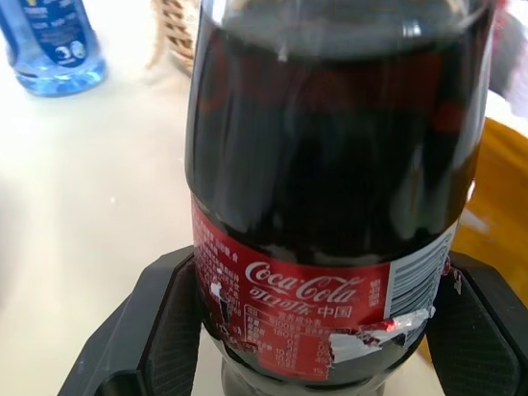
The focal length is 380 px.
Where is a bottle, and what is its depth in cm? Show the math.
Location: (56, 59)
Endpoints: (7, 52), (89, 22)
Size in the image = √((89 - 7)² + (52 - 22)²) = 87 px
Actual size ≈ 6.7 cm
Depth = focal length · actual size / size in the image = 380 · 6.7 / 87 = 29.3 cm
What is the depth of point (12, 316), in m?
0.17
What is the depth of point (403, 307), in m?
0.07
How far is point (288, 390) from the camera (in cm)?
7.4
